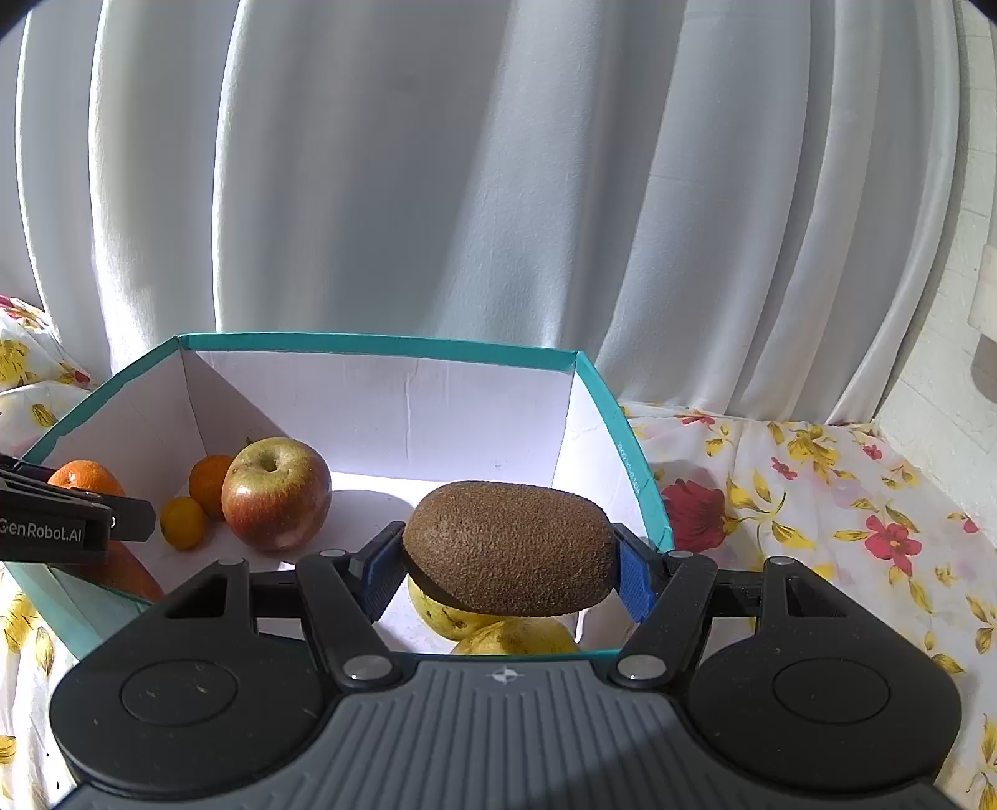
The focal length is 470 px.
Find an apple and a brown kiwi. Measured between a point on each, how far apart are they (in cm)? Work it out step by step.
Apple: pixel (278, 496), depth ≈ 22.3 cm
Brown kiwi: pixel (508, 546), depth ≈ 11.3 cm
Difference in the image plane ≈ 12.1 cm
Depth difference = 22.3 − 11.3 = 11.0 cm
Straight-line distance = √(difference in the image plane² + depth difference²) = √(12.1² + 11.0²) = 16.4 cm
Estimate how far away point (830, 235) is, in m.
0.325
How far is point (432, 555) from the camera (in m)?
0.114
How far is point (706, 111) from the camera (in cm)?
27.7
